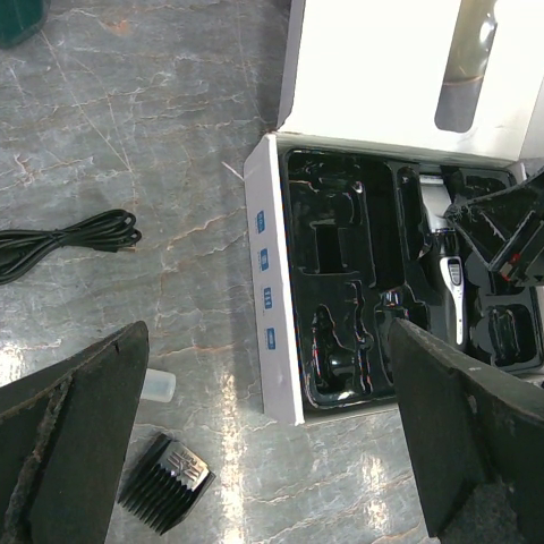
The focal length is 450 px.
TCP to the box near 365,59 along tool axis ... 24.6 cm
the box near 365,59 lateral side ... right
